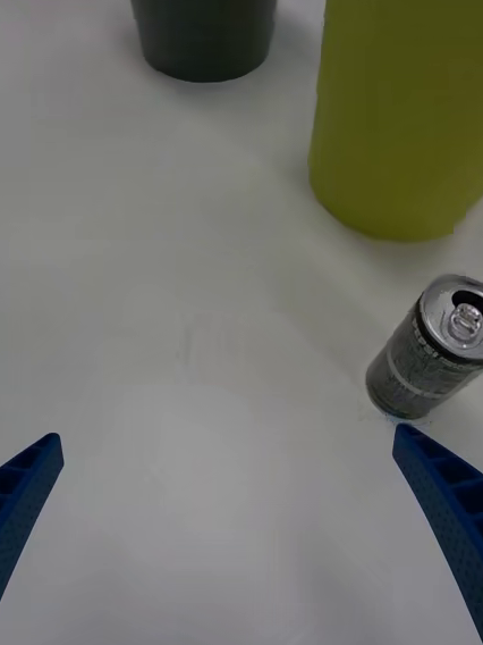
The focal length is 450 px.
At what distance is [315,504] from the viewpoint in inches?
10.87

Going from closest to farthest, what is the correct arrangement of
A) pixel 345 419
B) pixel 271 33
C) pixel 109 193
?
1. pixel 345 419
2. pixel 109 193
3. pixel 271 33

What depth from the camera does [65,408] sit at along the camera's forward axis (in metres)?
0.288

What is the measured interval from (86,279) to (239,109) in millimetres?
267

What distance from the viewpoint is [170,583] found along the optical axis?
0.797 feet

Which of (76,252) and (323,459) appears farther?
(76,252)

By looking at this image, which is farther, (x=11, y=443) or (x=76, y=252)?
(x=76, y=252)

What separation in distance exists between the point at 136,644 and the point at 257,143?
419 millimetres

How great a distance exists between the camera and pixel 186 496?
26.8 cm

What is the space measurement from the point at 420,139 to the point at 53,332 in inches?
11.28

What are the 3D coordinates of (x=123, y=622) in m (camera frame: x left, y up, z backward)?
(0.062, -0.157, -0.230)

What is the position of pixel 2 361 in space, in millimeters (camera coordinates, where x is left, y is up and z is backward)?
(164, -27, -299)

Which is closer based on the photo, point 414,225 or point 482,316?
point 482,316

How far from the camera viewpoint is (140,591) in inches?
9.40

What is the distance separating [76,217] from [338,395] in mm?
262

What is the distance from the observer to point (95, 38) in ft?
1.775

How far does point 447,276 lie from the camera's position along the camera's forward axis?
0.252 metres

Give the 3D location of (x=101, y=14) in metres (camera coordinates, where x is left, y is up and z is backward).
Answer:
(0.187, 0.411, -0.575)

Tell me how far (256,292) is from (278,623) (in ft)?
0.721

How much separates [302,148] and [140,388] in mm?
297

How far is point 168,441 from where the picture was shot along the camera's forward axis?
0.285 meters

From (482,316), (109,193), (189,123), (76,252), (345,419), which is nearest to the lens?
(482,316)

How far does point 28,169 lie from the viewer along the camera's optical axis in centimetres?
40.4
